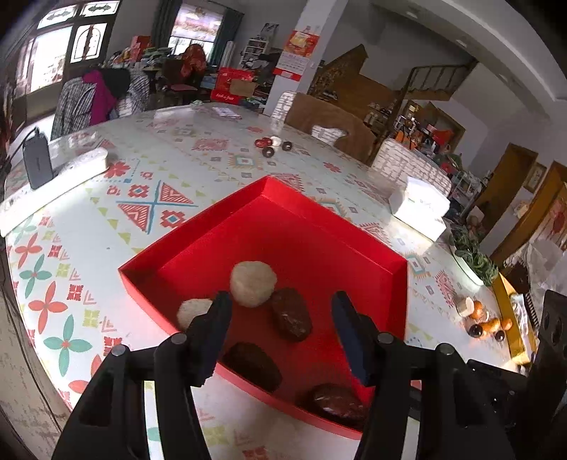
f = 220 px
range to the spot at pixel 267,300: 18.9 centimetres
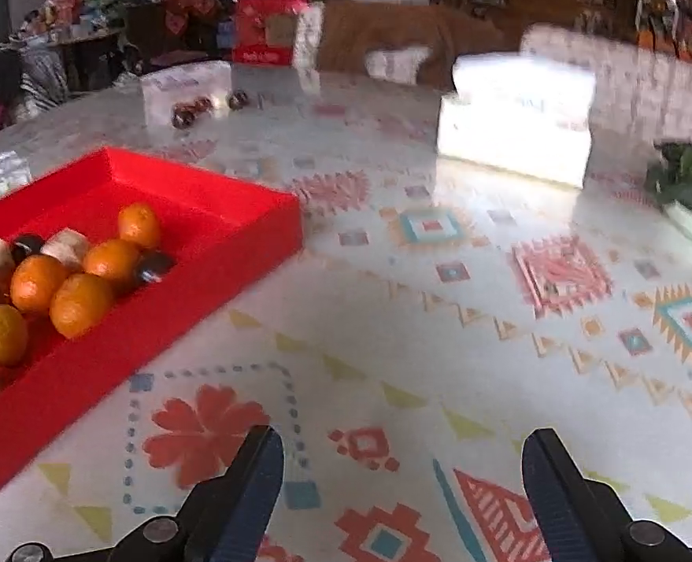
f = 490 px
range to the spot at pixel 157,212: 34.2 centimetres
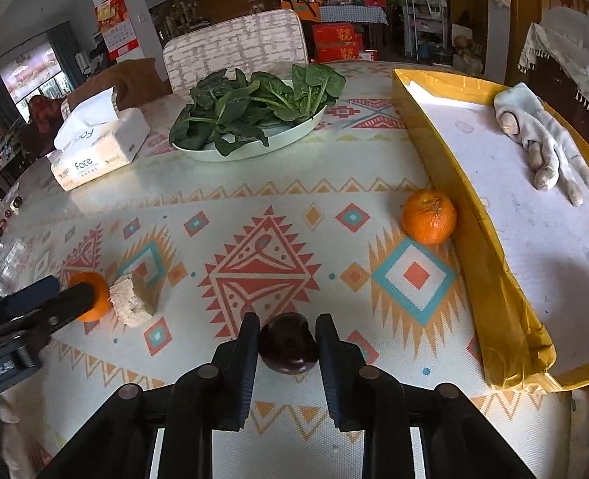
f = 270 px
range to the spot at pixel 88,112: 24.3 centimetres
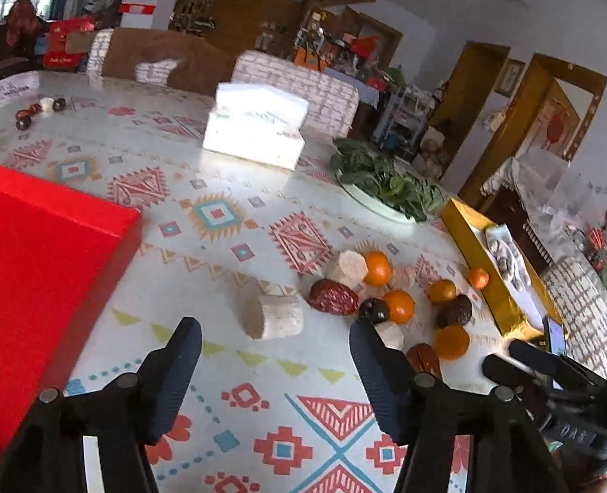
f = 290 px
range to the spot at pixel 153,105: 44.6 centimetres
